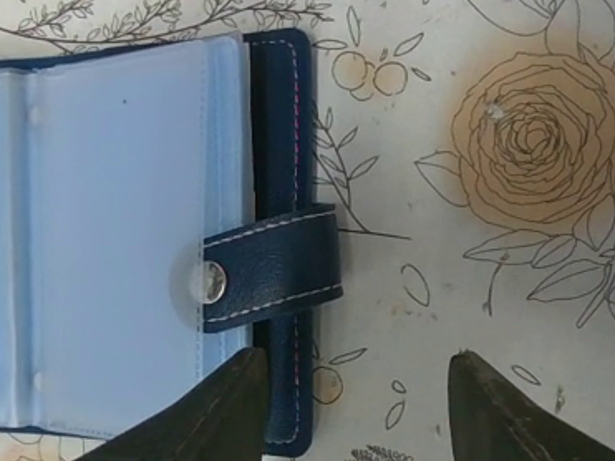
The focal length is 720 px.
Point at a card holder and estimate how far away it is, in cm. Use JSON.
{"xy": [272, 254], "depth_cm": 16.0}
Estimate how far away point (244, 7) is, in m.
0.183
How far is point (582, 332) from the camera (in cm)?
16.1
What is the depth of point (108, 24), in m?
0.194
